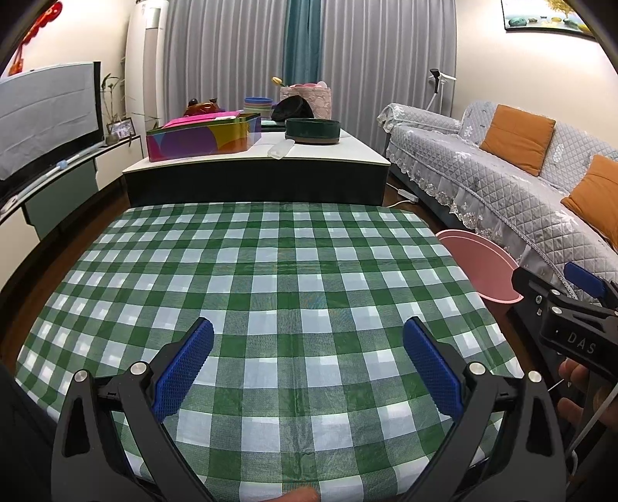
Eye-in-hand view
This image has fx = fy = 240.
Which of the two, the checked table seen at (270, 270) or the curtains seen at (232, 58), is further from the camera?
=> curtains
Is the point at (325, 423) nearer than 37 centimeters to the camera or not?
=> Yes
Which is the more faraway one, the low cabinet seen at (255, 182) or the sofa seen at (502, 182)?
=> sofa
